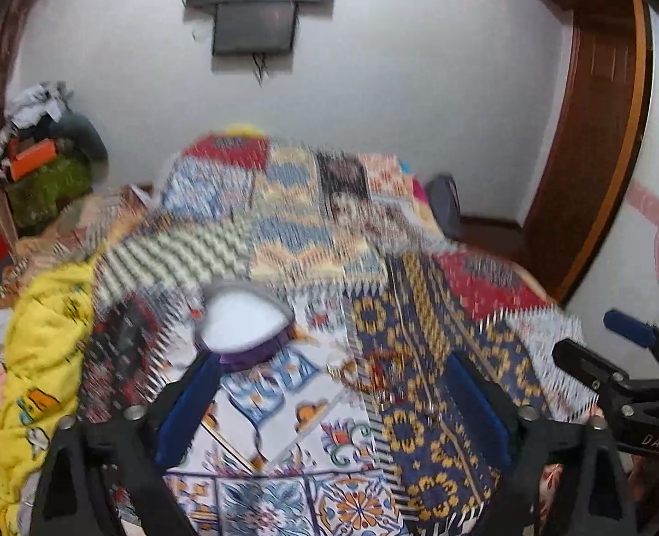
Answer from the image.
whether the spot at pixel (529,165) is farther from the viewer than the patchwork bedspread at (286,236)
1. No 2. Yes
2.
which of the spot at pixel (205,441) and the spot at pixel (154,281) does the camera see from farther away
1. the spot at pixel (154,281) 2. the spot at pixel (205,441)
1.
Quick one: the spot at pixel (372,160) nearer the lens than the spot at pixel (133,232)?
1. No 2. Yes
1.
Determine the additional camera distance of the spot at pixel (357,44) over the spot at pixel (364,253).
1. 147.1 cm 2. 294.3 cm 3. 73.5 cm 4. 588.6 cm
3.
